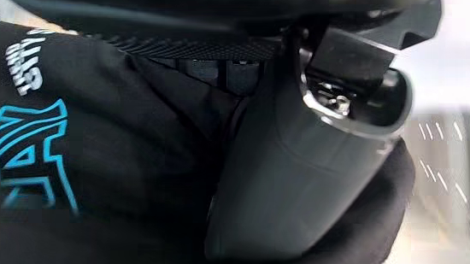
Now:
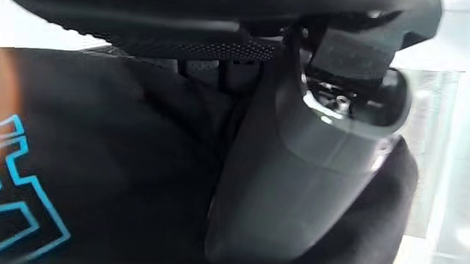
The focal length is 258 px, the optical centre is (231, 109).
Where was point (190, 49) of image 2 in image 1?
on the gripper
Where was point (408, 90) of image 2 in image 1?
on the gripper
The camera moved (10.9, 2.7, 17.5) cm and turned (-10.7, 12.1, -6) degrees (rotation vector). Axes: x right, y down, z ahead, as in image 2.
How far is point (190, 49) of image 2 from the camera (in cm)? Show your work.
Match in image 1: it moves with the camera, so can't triangulate
Depth by eye: about 7.9 cm
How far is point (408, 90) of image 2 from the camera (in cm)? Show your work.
Match in image 1: it moves with the camera, so can't triangulate
Depth by eye: about 7.0 cm
